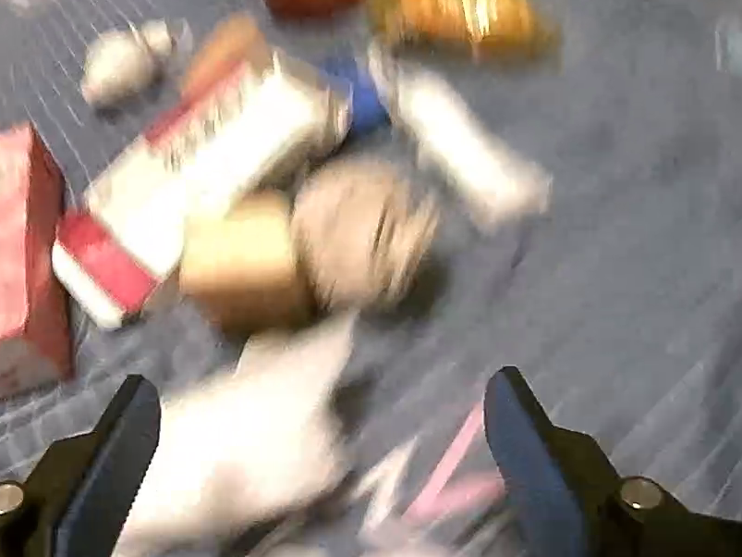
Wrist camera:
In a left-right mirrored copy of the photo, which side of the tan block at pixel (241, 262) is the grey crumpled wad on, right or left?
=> left
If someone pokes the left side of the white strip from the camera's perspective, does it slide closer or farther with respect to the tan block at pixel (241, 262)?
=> farther
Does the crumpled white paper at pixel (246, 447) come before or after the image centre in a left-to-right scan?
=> before
